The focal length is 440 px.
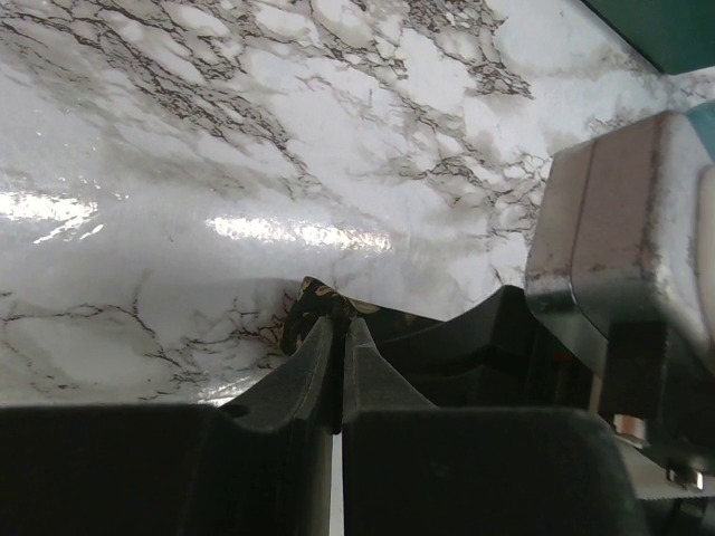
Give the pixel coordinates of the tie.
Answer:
[322,297]

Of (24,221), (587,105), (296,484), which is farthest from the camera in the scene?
(587,105)

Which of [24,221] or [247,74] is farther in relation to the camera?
[247,74]

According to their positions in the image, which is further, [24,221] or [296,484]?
[24,221]

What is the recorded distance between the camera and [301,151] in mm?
215

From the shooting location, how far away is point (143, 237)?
177mm

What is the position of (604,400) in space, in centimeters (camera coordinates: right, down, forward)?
(3.9, 2.0, 6.8)

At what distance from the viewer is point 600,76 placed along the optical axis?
0.37 metres

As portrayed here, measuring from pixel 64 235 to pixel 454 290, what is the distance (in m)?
0.21

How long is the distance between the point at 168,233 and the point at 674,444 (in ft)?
0.58

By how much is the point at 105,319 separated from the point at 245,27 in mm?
141

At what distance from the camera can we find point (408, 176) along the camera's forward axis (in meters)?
0.25

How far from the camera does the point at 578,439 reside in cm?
3.2

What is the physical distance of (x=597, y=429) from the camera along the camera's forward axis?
33 millimetres

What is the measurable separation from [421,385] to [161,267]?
0.380ft

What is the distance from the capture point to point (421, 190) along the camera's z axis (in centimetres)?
26.1

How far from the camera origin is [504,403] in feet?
0.37

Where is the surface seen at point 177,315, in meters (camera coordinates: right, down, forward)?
(-0.078, 0.018, 0.185)
